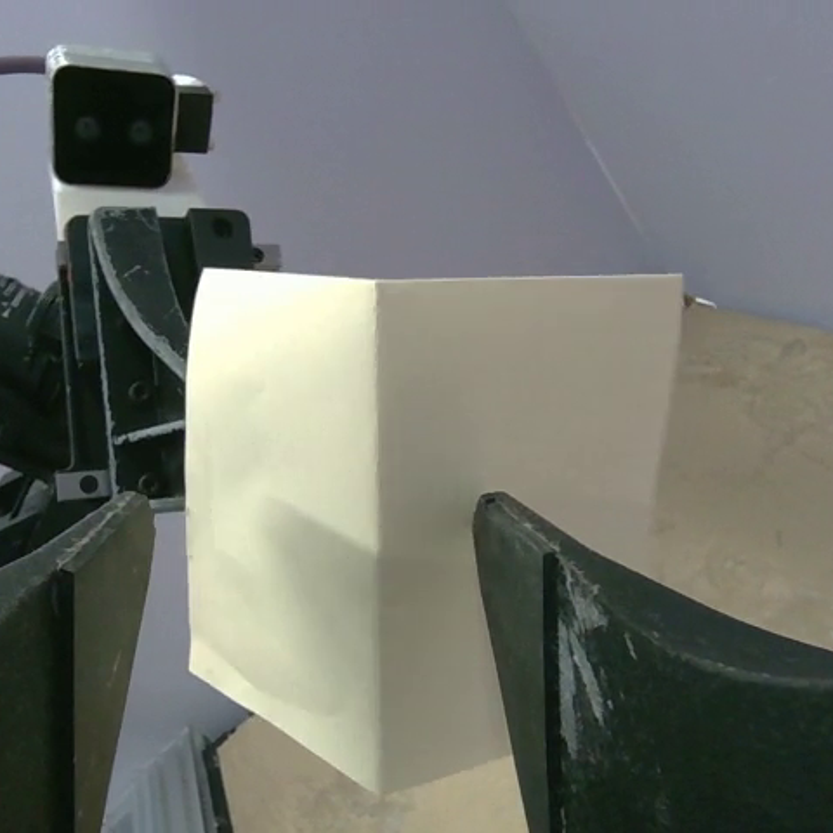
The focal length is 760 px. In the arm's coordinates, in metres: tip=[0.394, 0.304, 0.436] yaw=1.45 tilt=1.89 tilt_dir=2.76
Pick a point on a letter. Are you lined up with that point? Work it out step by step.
Letter: at (406, 504)
Spot straight below the gripper: (332, 582)
Gap right in the image ≈ 0.022 m
Gap up in the image ≈ -0.001 m
Image right, in the arm's axes = (cos(yaw), sin(yaw)) = (cos(1.45), sin(1.45)) = (0.121, 0.993)
Image up, in the arm's axes = (-sin(yaw), cos(yaw)) = (-0.993, 0.121)
Move = gap right * image right + gap up * image up = 0.022 * (0.121, 0.993) + (-0.001) * (-0.993, 0.121) = (0.004, 0.022) m
Goal = tip + move = (0.394, 0.304) + (0.004, 0.022) = (0.398, 0.326) m
Length of the move = sqrt(0.004^2 + 0.022^2) = 0.022 m
Lined up (within 0.02 m)? 0.022 >= 0.02, so no
